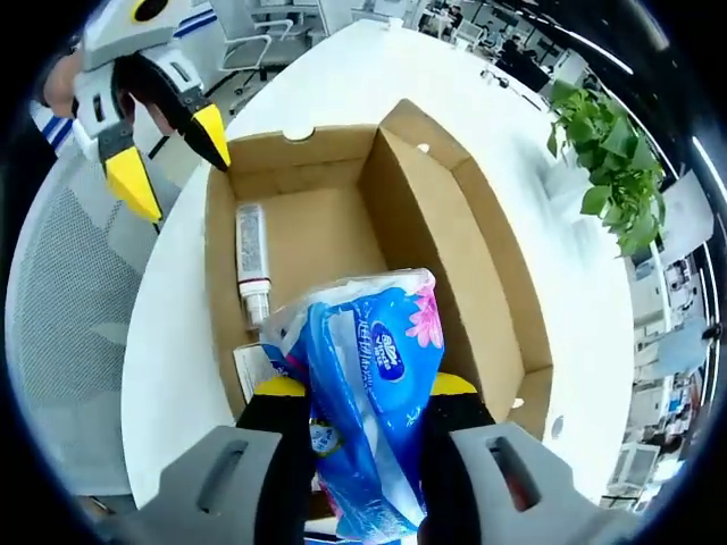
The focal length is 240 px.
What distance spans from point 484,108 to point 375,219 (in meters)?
0.538

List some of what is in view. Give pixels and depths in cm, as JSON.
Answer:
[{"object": "blue tissue pack", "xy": [369, 375], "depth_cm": 6.9}, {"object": "open shoe box", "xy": [454, 239], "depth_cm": 19.5}]

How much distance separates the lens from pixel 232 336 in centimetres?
14.3

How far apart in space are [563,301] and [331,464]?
1.394 ft

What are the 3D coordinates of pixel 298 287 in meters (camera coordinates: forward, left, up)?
(0.218, 0.062, -0.018)

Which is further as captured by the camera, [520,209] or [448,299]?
[520,209]

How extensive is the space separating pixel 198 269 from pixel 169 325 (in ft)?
0.218

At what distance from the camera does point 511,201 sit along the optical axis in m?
0.344

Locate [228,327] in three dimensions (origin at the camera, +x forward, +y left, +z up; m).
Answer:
(0.142, 0.093, -0.040)

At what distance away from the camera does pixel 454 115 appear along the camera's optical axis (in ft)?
1.346

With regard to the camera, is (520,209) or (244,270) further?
(520,209)

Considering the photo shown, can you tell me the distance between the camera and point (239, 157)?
0.575 ft

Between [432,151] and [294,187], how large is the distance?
0.167 meters

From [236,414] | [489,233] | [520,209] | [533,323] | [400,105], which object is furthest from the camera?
[520,209]

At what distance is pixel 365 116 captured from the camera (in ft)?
1.102

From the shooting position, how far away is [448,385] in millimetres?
84

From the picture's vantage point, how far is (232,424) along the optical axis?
161 mm

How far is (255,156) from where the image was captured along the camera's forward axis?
18.2 cm
